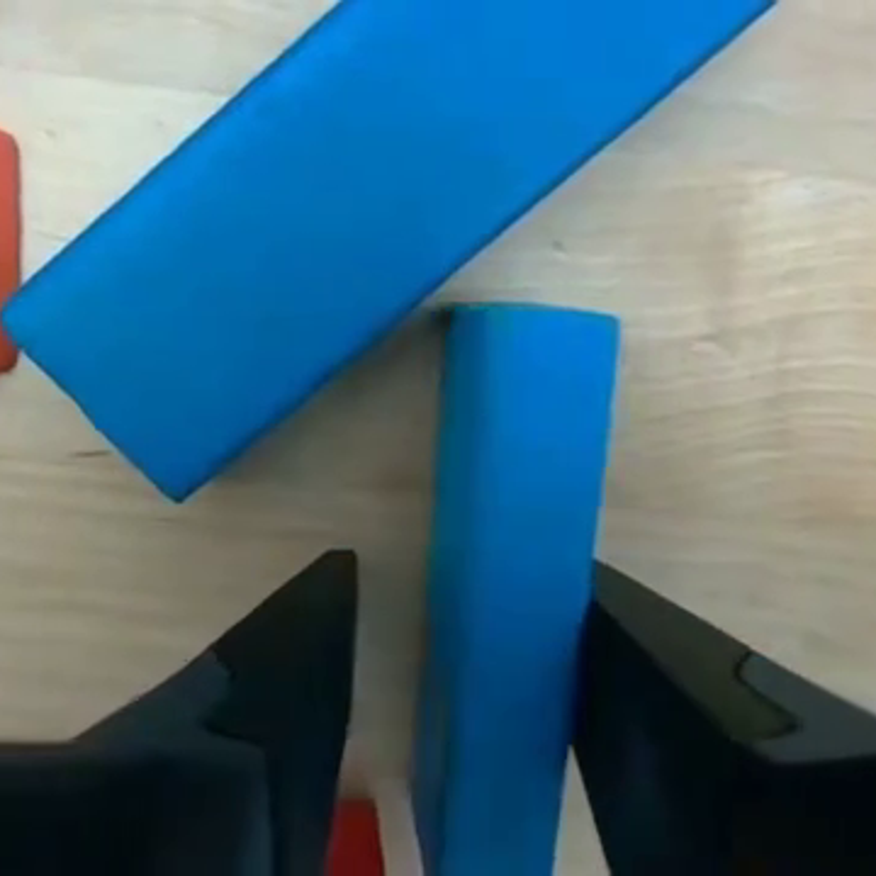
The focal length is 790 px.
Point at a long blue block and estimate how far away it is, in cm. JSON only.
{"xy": [434, 105], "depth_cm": 8.3}
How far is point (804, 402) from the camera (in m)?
0.113
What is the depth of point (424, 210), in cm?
8.6
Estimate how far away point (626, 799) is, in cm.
7.8
